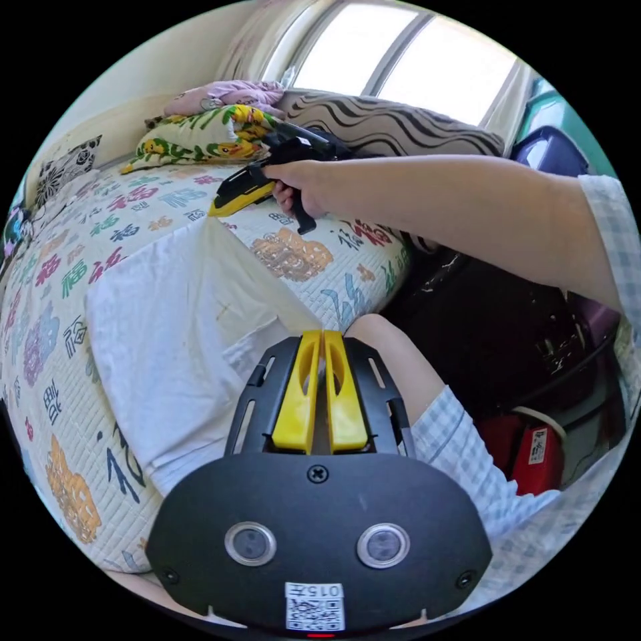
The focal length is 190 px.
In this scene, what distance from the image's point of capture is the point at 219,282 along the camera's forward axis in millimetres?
334

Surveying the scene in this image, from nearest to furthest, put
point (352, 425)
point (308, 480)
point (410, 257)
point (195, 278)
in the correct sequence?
point (308, 480) → point (352, 425) → point (195, 278) → point (410, 257)

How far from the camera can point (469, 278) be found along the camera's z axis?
0.381 m

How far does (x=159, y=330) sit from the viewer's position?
24.7cm

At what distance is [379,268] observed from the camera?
0.591m

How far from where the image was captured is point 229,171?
704 millimetres

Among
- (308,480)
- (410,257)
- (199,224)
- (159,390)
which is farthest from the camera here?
(410,257)

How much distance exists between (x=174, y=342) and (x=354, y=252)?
1.794 feet

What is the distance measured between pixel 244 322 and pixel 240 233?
292mm

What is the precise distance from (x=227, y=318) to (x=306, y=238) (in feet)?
1.165

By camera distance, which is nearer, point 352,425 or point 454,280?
point 352,425

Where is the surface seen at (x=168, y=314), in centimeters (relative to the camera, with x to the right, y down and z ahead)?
(-27.2, -2.1, 26.6)

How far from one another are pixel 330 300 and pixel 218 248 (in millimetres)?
293

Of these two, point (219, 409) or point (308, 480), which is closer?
point (308, 480)

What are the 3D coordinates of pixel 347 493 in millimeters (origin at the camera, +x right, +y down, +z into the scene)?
(7, 47, 41)

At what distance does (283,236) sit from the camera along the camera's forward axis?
49.6 centimetres

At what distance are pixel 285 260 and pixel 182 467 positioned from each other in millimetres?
468

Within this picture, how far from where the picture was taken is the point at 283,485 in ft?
0.139

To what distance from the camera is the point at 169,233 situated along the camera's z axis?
0.363m

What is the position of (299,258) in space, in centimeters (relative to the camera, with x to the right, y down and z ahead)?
(-5.8, -17.5, 46.2)

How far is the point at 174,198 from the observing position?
1.483 feet

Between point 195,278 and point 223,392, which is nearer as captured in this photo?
point 223,392

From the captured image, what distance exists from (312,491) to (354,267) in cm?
54.6
